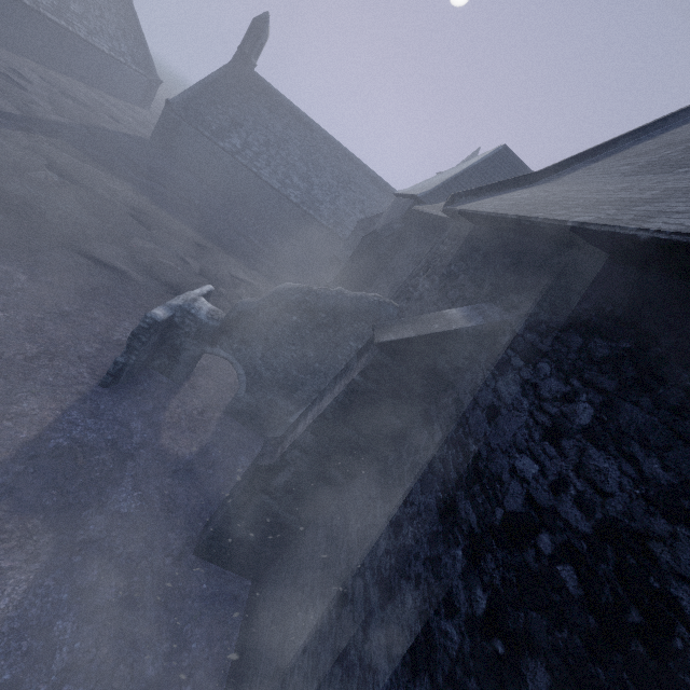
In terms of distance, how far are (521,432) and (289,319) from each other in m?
5.66

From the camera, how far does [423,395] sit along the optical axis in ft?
14.3

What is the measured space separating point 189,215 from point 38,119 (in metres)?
7.26

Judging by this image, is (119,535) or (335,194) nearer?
(119,535)

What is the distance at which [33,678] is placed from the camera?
373 centimetres

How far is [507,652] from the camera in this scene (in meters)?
2.07

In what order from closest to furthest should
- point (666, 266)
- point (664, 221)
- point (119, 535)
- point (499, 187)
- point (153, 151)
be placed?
point (664, 221), point (666, 266), point (119, 535), point (499, 187), point (153, 151)

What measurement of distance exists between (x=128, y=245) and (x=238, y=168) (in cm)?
1886

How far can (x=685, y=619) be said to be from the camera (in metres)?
1.55

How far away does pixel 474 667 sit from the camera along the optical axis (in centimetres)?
217

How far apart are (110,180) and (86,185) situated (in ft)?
7.41

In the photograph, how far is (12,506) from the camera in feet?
15.5

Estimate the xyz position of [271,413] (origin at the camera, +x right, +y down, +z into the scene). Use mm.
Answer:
(-1830, 1696, 8547)

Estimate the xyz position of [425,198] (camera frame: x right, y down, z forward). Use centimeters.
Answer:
(348, -633, 1495)

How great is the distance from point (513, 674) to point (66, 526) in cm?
580

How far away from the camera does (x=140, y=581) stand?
195 inches

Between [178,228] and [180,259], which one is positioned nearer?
[180,259]

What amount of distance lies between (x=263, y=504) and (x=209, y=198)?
24203 millimetres

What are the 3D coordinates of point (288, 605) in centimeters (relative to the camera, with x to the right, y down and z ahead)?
(-73, 337, 447)

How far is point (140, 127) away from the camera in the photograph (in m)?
28.1

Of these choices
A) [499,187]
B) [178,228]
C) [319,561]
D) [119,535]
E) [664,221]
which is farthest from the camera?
[178,228]

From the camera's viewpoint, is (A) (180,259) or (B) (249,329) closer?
(B) (249,329)

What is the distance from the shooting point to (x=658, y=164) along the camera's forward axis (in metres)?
4.91
